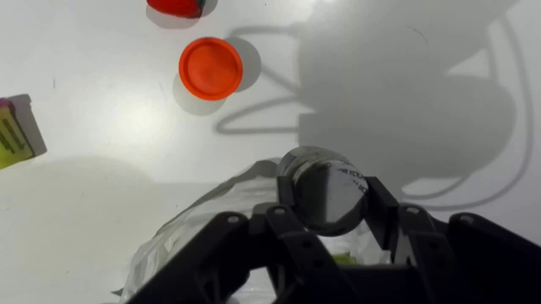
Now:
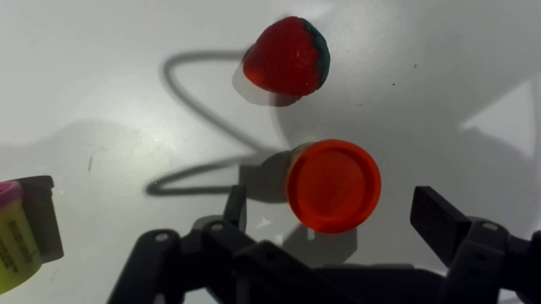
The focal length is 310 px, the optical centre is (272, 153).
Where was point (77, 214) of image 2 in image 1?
[51, 120]
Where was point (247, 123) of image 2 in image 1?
[162, 42]
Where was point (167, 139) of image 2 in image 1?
[106, 59]
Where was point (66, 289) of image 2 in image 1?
[52, 175]
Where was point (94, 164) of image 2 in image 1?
[57, 82]
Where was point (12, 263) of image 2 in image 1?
[10, 146]
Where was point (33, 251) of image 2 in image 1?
[24, 142]
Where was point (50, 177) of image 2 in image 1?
[28, 95]
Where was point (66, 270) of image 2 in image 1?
[51, 162]
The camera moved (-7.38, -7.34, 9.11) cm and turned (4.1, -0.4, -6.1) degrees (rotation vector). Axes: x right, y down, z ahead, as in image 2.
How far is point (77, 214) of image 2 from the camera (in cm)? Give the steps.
Match in image 1: (51, 120)
Lens distortion: small
With the camera's turn undone = (51, 120) rotated by (-4.1, 0.4, 6.1) degrees = (59, 120)
Disparity in y = 120 - 214 = -94 px
Pixels from centre = 120 - 153 = -33 px
Depth = (focal length * move down - pixels from centre * move ahead) / disparity = (310 * (-7.34) - (-33) * 9.11) / (-94) = (-2275.4 - (-300.63)) / (-94) = -1974.77 / (-94) = 21.0 cm
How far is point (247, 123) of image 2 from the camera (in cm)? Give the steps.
Match in image 1: (162, 42)
Lens distortion: small
With the camera's turn undone = (162, 42) rotated by (-4.1, 0.4, 6.1) degrees = (178, 56)
Disparity in x = 178 - 247 = -69 px
Pixels from centre = 178 - 272 = -94 px
Depth = (focal length * move right - pixels from centre * move ahead) / disparity = (310 * (-7.38) - (-94) * 9.11) / (-69) = (-2287.8 - (-856.34)) / (-69) = -1431.46 / (-69) = 20.7 cm
